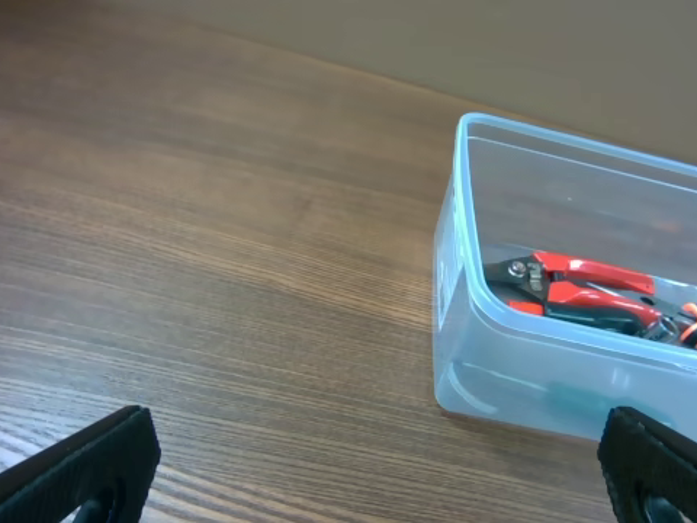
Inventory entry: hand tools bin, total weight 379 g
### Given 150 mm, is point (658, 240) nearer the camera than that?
no

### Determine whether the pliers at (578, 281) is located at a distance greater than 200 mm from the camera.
yes

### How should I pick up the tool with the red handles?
Grasp it by its red handles and lift it straight up, keeping clear of the metal jaws.

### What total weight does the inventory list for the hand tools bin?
The inventory lists a total weight of 379 g for the hand tools bin.

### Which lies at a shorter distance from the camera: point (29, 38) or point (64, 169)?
point (64, 169)

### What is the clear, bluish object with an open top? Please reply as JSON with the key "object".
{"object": "plastic container"}

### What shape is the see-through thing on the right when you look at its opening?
Rectangular with rounded corners

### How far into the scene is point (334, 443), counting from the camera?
about 240 mm

